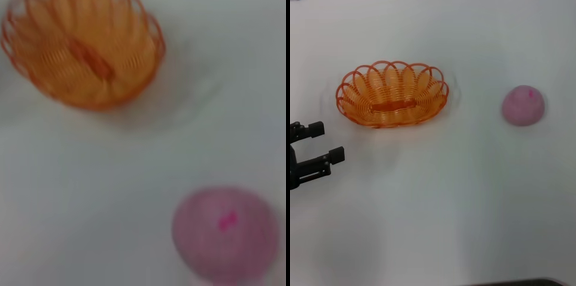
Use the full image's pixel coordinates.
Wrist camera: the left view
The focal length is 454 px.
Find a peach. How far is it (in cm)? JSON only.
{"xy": [226, 232], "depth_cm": 28.6}
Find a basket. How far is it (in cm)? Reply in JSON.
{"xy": [83, 40], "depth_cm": 45.0}
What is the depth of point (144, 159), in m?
0.368
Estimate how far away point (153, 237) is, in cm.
33.2
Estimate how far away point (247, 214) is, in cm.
29.3
